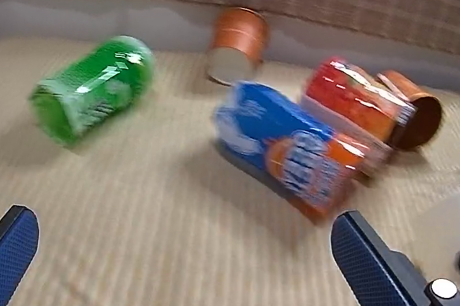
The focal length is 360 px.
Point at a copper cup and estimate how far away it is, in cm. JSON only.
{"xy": [242, 31], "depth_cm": 39.4}
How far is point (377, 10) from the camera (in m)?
0.418
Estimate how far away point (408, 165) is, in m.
0.318
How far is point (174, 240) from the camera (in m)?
0.240
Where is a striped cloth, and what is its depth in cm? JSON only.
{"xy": [178, 299], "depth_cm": 20.2}
